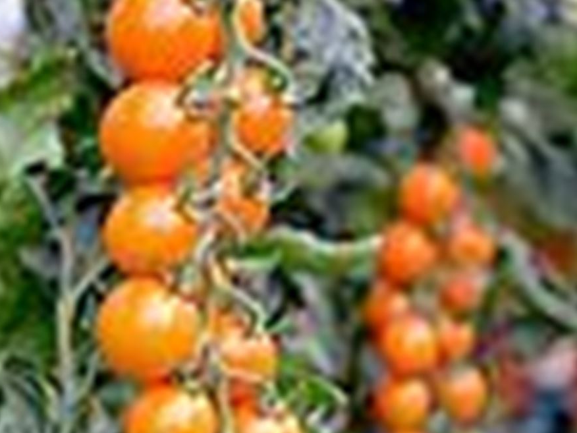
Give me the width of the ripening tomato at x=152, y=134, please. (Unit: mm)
My estimate is 30 millimetres.
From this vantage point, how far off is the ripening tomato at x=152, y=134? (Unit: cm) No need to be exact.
About 92 centimetres.
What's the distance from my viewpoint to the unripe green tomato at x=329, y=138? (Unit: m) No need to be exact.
About 1.21 metres.
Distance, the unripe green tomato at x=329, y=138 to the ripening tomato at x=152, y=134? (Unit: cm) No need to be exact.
roughly 29 centimetres
